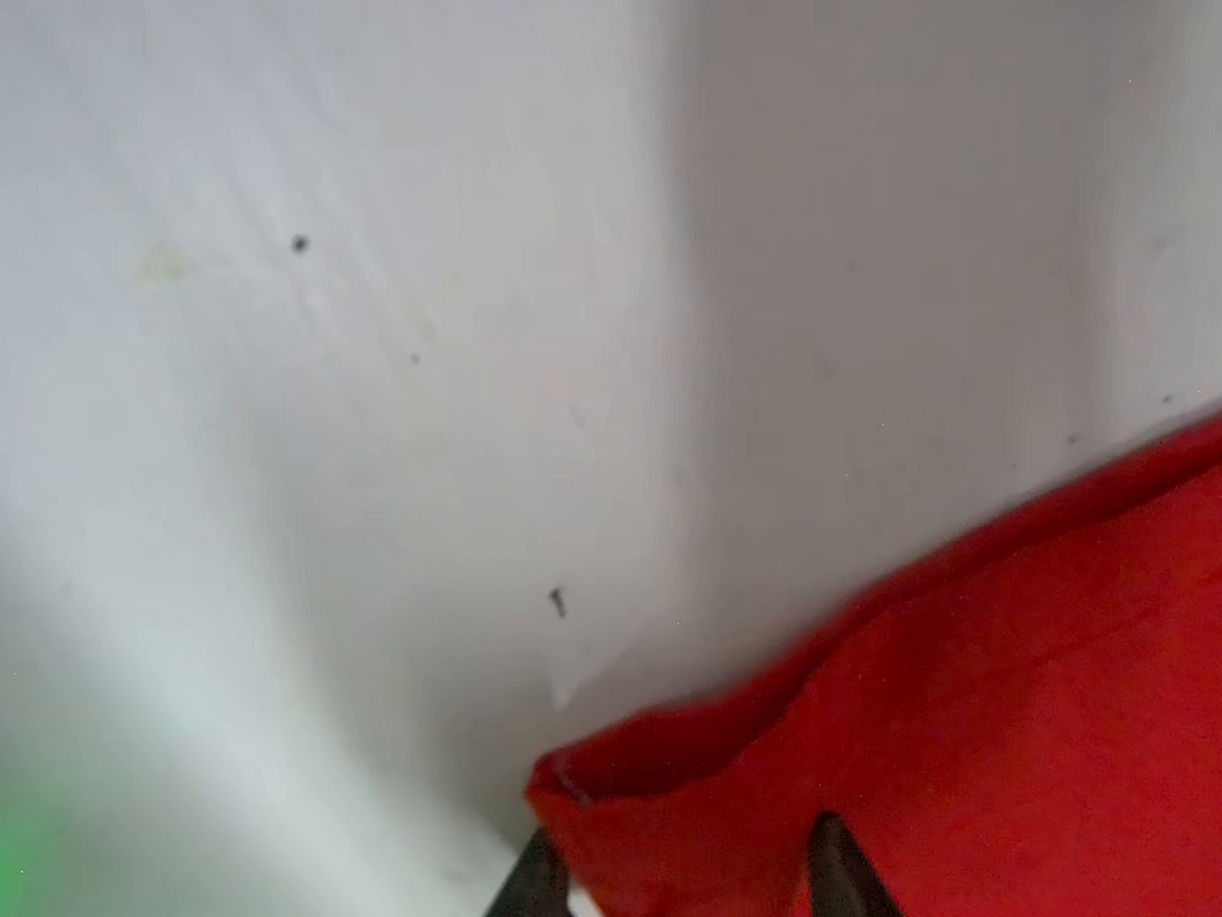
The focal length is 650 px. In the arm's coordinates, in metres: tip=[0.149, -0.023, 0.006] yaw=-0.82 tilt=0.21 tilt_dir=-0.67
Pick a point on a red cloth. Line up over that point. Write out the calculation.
Red cloth: pixel (1209, 739)
Where the gripper would land: (680, 847)
Offset right in the picture ≈ 0.085 m
Offset up in the picture ≈ 0.005 m
Picture right, in the arm's axes = (cos(yaw), sin(yaw)) = (cos(-0.82), sin(-0.82)) = (0.682, -0.731)
Picture up, in the arm's axes = (-sin(yaw), cos(yaw)) = (0.731, 0.682)
Move = offset right × picture right + offset up × picture up = 0.085 × (0.682, -0.731) + 0.005 × (0.731, 0.682) = (0.062, -0.059) m
Target = tip + move = (0.149, -0.023) + (0.062, -0.059) = (0.211, -0.082) m
Length of the move = √(0.062² + (-0.059)²) = 0.086 m
Lined up already (within 0.02 m)? 0.086 ≥ 0.02, so no
